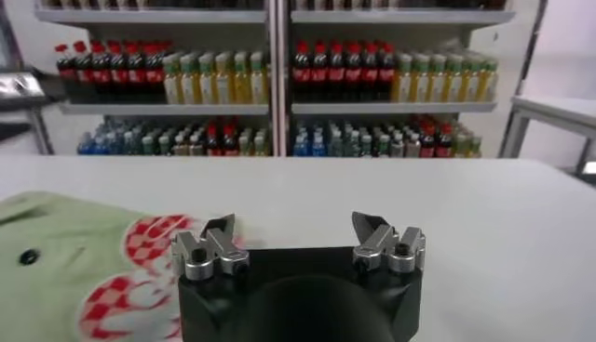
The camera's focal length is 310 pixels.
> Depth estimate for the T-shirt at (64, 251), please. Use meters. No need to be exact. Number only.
0.3
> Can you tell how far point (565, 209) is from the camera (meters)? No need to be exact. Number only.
0.4
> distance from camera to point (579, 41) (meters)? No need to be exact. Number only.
1.8
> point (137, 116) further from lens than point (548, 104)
Yes.
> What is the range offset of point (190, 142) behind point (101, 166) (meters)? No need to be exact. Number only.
0.9
